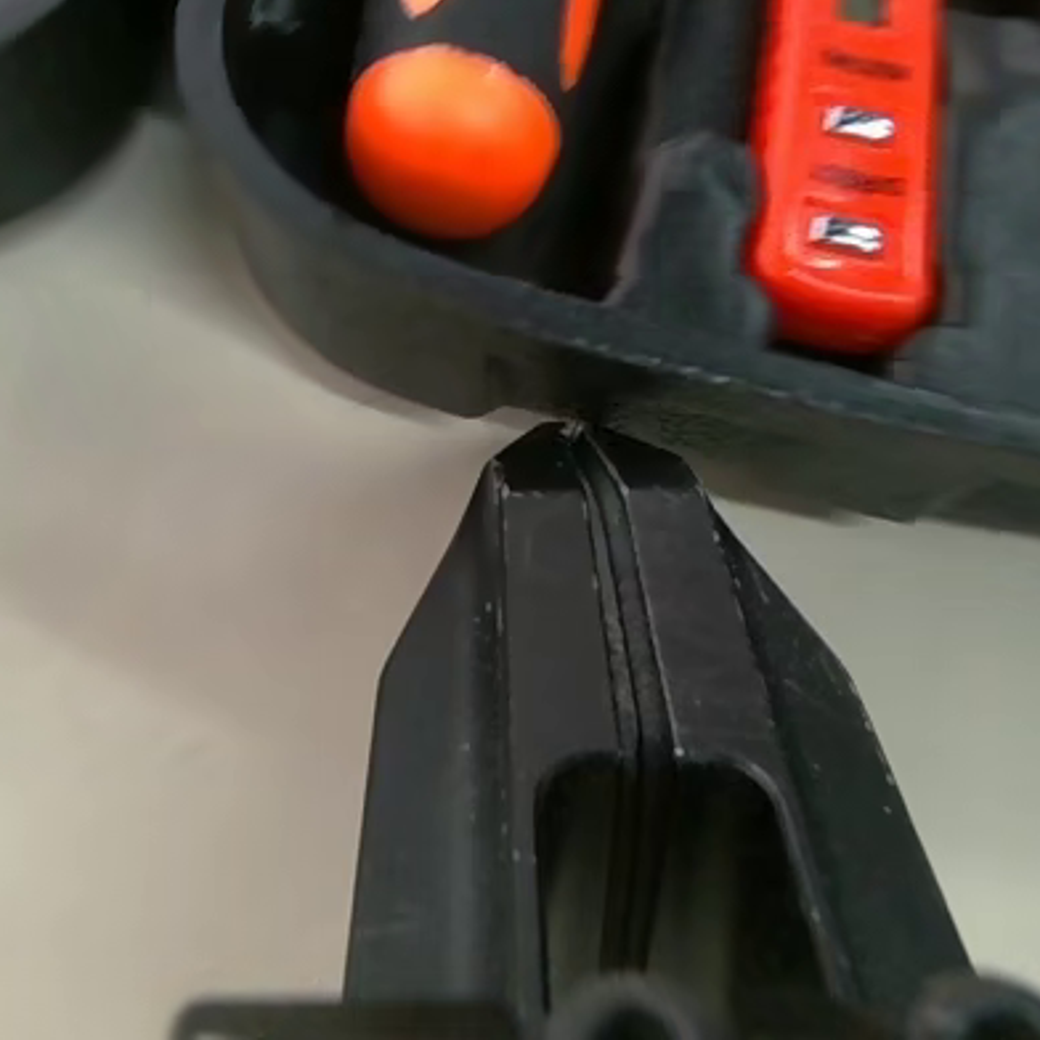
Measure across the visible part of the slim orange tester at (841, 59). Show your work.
True size ~ 1.8 cm
Edge pixels: (764, 57), (939, 63)
Size in the image = sqrt((939 - 764)**2 + (63 - 57)**2) = 175 px
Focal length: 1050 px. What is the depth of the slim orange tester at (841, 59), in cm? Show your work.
Depth = focal length * true size / size in the image = 1050 * 1.8 / 175 = 10.8 cm
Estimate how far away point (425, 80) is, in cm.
9.2
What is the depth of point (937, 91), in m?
0.106
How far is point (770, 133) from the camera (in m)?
0.100
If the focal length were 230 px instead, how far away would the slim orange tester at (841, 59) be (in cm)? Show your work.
Depth = focal length * true size / size in the image = 230 * 1.8 / 175 = 2.4 cm
